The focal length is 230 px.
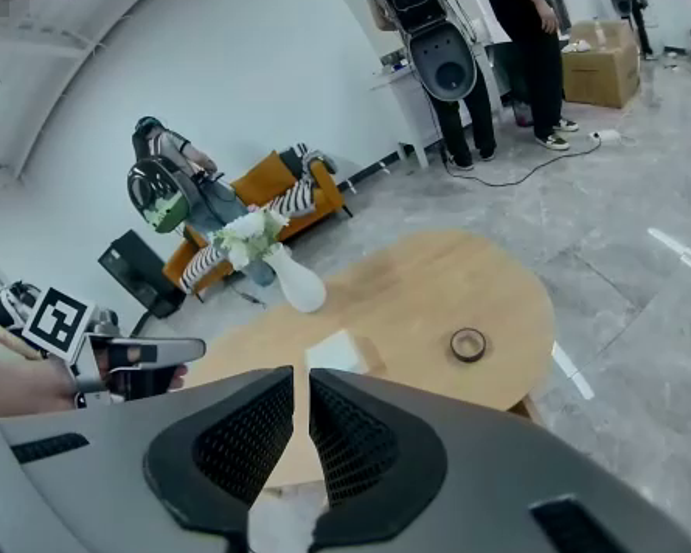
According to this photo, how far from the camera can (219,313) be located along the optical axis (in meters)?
1.749

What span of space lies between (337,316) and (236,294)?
5.015 ft

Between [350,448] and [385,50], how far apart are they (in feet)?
8.751

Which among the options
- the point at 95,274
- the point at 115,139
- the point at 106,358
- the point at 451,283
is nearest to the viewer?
the point at 106,358

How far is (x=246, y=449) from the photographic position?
2.89 inches

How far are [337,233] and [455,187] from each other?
88.5 centimetres

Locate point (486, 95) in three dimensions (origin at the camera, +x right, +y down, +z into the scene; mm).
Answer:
(971, -1124, 1198)

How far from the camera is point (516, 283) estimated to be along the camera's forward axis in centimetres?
41.0

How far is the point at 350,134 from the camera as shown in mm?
1944

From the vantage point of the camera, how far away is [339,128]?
1.890 metres

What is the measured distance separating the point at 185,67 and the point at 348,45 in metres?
1.424

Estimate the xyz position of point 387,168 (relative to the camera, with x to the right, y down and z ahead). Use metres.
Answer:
(0.429, -1.025, 2.142)

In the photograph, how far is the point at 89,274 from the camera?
192.0 cm

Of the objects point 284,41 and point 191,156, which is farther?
point 284,41

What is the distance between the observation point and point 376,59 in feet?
5.241

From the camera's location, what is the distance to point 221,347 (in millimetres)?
689

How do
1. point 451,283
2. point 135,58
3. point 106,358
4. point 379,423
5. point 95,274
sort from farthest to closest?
point 95,274 → point 135,58 → point 451,283 → point 106,358 → point 379,423

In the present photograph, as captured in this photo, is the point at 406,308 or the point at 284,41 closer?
the point at 406,308

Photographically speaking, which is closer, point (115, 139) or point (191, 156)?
point (191, 156)

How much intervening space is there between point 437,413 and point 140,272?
2753 millimetres

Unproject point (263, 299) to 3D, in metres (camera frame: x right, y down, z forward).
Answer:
(-0.580, 0.169, 1.604)

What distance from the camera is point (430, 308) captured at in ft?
1.546

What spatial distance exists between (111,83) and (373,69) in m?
2.432
